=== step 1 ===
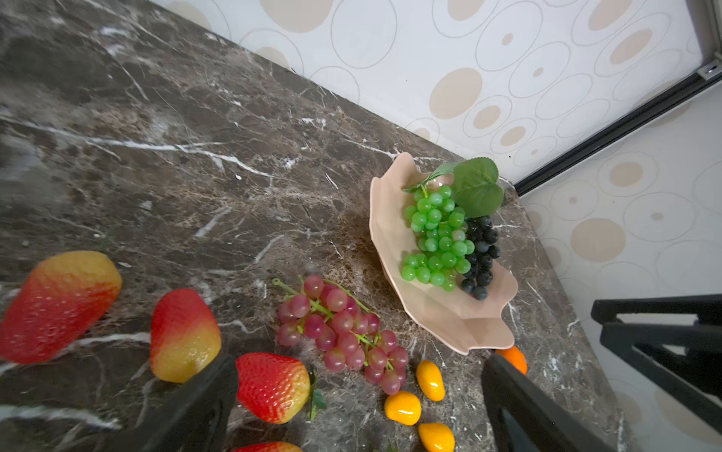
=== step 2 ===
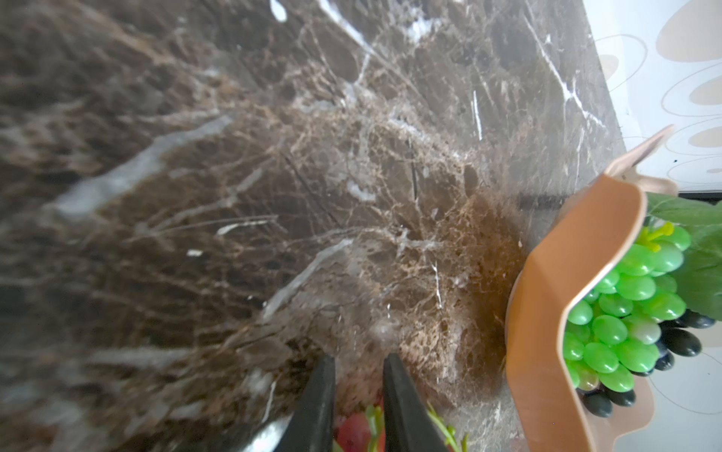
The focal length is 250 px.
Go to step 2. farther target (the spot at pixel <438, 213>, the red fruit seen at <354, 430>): The spot at pixel <438, 213>
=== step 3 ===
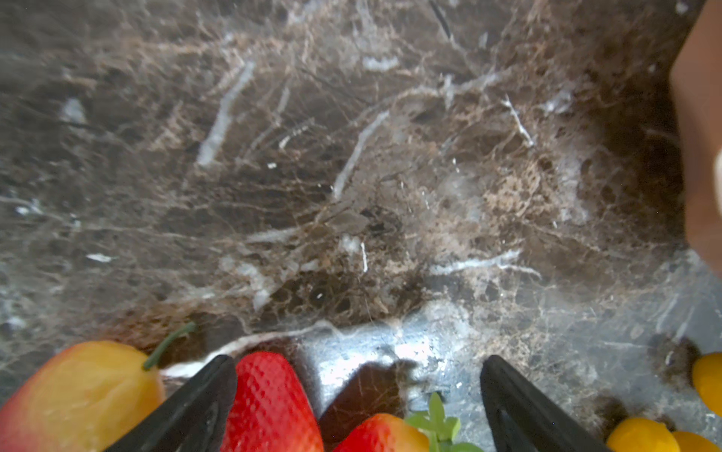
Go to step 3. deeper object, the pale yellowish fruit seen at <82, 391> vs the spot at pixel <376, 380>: The spot at pixel <376, 380>
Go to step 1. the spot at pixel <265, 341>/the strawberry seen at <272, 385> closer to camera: The strawberry seen at <272, 385>
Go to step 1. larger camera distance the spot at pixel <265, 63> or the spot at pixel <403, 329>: The spot at pixel <265, 63>
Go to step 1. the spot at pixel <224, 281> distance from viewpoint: 22.1 centimeters
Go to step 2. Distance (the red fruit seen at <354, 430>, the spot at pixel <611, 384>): 20.2 centimeters
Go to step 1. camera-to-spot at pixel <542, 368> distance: 42.4 centimeters
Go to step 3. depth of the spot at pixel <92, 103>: 9.2 centimeters
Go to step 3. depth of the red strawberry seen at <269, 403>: 9.4 centimeters
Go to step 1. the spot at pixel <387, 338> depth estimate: 25.0 centimeters
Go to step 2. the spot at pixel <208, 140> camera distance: 7.0 centimeters
